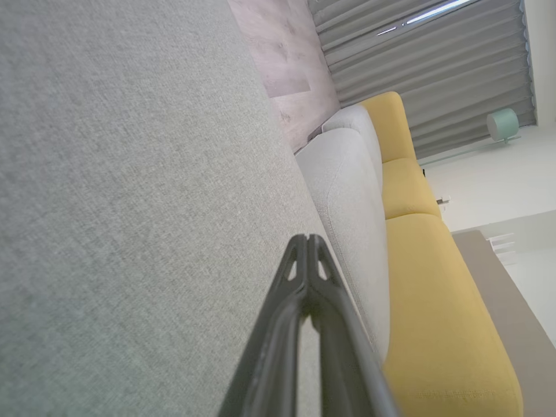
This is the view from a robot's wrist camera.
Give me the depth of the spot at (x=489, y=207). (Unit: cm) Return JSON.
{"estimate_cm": 185.8}
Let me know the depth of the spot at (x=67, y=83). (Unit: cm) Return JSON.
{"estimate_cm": 13.2}
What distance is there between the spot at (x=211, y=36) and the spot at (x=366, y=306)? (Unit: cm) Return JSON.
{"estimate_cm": 65.1}
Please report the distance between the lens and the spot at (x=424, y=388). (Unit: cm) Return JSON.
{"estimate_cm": 71.4}
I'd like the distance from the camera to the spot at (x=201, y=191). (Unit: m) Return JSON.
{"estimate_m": 0.185}
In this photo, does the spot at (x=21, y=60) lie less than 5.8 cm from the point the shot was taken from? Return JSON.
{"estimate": false}
